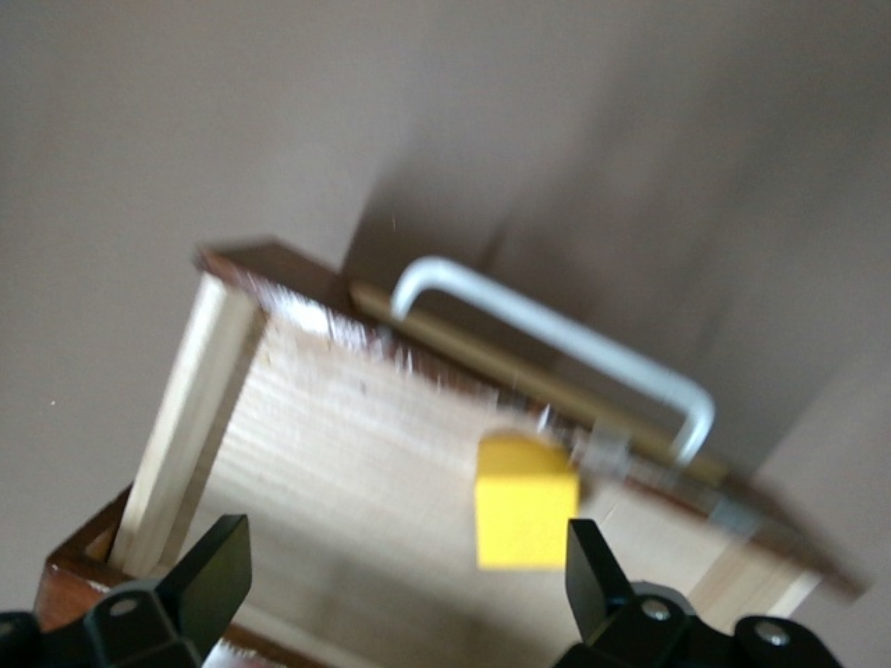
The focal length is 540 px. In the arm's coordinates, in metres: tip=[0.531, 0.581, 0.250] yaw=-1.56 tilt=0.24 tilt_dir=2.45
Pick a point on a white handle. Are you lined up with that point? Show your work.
White handle: at (440, 274)
Going straight down, the gripper lands at: (484, 317)
Error right in the image: about -0.008 m
Error up in the image: about 0.058 m
Image right, in the arm's axes = (cos(yaw), sin(yaw)) = (cos(-1.56), sin(-1.56)) = (0.011, -1.000)
Image up, in the arm's axes = (-sin(yaw), cos(yaw)) = (1.000, 0.011)
Move = error right * image right + error up * image up = -0.008 * (0.011, -1.000) + 0.058 * (1.000, 0.011) = (0.058, 0.009) m
Goal = tip + move = (0.531, 0.581) + (0.058, 0.009) = (0.589, 0.590) m
Length of the move = sqrt(0.058^2 + 0.009^2) = 0.059 m
Lined up (within 0.02 m)? 0.059 >= 0.02, so no
